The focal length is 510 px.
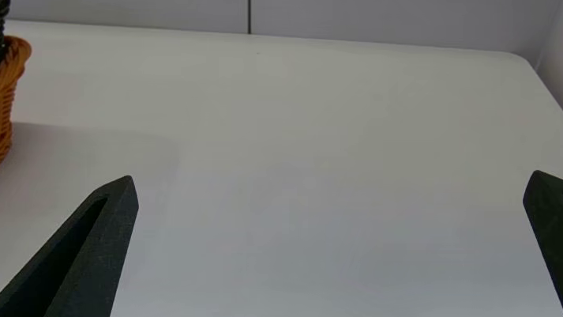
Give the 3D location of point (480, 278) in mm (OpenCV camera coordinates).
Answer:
(141, 85, 352)

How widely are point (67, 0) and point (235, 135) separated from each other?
379 millimetres

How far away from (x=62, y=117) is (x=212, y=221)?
9.28 inches

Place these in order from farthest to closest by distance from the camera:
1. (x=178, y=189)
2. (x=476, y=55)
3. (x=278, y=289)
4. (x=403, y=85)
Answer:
1. (x=476, y=55)
2. (x=403, y=85)
3. (x=178, y=189)
4. (x=278, y=289)

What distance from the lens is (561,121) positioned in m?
0.56

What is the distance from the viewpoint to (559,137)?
52.2cm

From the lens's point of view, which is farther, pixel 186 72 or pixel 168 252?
pixel 186 72

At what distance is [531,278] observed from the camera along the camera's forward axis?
35.3 centimetres

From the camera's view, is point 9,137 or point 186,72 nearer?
point 9,137

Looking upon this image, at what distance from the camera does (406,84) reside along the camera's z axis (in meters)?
0.61

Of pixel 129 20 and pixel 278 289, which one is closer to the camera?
pixel 278 289

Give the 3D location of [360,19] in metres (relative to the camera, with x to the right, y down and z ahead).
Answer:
(0.105, -0.183, 0.700)

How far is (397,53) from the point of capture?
696 millimetres

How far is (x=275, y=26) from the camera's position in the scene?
71.4 centimetres

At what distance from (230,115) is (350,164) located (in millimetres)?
148

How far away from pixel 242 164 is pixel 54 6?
17.21 inches

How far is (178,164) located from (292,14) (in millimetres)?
331

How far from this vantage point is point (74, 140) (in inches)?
19.39

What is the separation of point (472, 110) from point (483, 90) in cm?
5.9

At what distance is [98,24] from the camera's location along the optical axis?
0.74 m

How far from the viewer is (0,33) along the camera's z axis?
0.43 metres

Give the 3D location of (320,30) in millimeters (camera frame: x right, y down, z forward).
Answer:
(53, -171, 712)

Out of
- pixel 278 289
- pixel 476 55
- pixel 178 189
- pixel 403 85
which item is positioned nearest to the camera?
pixel 278 289
